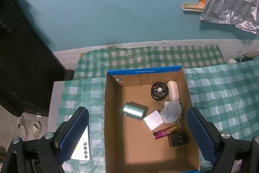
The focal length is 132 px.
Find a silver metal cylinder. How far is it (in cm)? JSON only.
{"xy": [134, 111], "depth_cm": 38.7}
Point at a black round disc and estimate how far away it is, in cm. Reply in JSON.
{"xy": [159, 91], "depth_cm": 43.1}
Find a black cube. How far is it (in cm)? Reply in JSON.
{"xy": [177, 139], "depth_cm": 31.3}
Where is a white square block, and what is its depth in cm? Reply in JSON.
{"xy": [154, 120], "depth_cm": 38.4}
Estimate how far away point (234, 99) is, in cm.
41.7
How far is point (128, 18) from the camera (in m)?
0.77
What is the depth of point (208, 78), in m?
0.47
